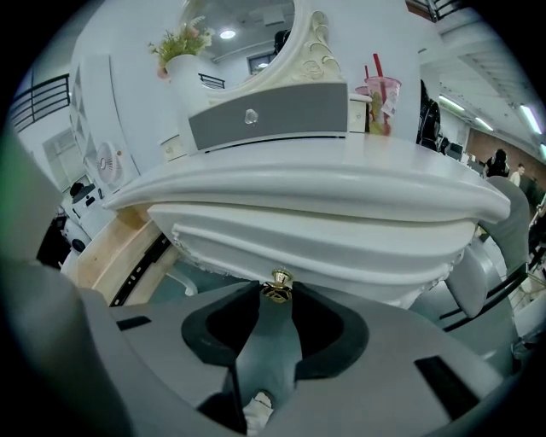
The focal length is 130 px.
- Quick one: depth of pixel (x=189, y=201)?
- Approximately 11.8 cm.
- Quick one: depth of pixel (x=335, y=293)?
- Approximately 7.9 cm.
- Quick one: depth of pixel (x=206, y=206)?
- Approximately 11.2 cm.
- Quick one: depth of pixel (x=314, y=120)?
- Approximately 13.0 cm.
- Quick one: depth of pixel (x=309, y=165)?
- Approximately 6.7 cm.
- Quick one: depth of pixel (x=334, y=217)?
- Approximately 9.0 cm.
